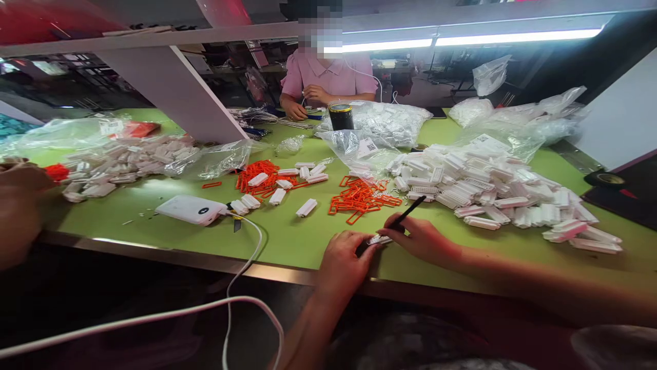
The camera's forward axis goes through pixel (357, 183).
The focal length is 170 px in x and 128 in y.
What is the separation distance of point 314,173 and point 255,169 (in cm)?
18.4

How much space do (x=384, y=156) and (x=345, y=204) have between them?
247 mm

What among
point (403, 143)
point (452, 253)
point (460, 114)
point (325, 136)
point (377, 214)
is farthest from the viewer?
point (460, 114)

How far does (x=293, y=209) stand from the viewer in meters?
0.388

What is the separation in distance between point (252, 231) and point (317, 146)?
0.396 meters

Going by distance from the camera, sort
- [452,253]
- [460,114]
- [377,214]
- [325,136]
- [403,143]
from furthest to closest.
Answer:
[460,114], [403,143], [325,136], [377,214], [452,253]

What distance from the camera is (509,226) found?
0.326 m

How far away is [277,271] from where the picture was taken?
0.296m

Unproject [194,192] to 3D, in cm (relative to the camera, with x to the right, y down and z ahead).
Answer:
(-45.4, 3.2, 46.6)

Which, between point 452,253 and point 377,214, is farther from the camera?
point 377,214

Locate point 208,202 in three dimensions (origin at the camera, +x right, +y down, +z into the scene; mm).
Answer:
(-350, 56, 392)

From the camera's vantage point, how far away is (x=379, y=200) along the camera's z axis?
0.391 m

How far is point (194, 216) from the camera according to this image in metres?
0.357

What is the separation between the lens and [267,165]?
20.19 inches

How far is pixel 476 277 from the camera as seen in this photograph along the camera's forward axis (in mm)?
235

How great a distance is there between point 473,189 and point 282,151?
22.34 inches

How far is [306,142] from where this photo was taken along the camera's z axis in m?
0.591

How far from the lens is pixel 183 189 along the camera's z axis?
48.1 centimetres

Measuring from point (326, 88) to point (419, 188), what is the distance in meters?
0.869

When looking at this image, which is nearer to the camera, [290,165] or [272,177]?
[272,177]

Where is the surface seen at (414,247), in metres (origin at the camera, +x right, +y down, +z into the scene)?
(0.087, 0.129, 0.256)

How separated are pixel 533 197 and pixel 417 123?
16.33 inches
